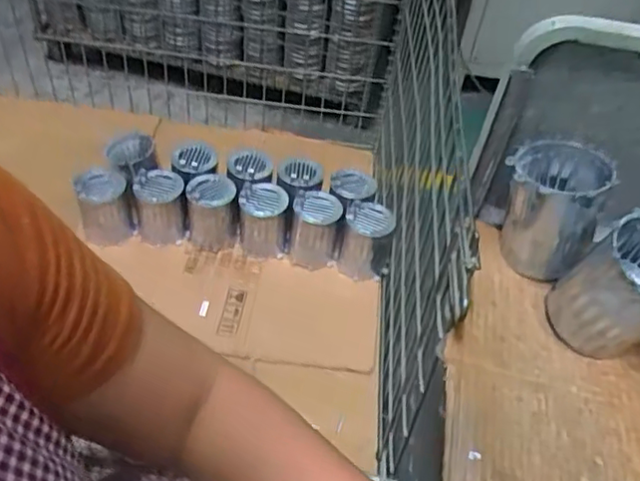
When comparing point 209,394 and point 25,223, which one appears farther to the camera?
point 209,394

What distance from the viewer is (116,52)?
1698mm

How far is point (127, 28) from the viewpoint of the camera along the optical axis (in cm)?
192.8

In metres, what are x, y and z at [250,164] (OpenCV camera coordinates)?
(-0.128, -0.141, 1.132)

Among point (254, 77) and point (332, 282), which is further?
point (254, 77)

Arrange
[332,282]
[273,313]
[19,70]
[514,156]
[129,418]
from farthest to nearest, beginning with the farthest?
[19,70]
[273,313]
[332,282]
[514,156]
[129,418]

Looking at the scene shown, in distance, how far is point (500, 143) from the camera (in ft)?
2.044

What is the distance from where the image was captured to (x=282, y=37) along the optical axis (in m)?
1.845

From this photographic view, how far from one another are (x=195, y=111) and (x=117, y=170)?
0.798 metres

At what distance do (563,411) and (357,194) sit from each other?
2.111ft

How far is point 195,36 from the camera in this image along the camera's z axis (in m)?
1.929

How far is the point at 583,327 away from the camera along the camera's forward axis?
54.6 cm

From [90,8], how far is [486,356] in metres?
1.816

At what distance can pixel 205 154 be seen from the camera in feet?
3.779

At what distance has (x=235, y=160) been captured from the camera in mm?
1129

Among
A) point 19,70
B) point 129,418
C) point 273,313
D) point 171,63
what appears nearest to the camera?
point 129,418

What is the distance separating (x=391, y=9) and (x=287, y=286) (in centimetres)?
69.5

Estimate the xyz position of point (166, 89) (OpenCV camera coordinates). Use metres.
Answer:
(-0.464, -0.458, 1.854)

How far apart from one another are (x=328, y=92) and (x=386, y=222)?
3.220ft

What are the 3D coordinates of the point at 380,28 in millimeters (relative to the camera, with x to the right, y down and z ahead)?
(152, -534, 1542)

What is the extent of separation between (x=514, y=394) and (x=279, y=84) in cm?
164.0

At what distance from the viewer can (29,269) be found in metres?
0.288

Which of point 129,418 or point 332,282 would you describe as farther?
point 332,282
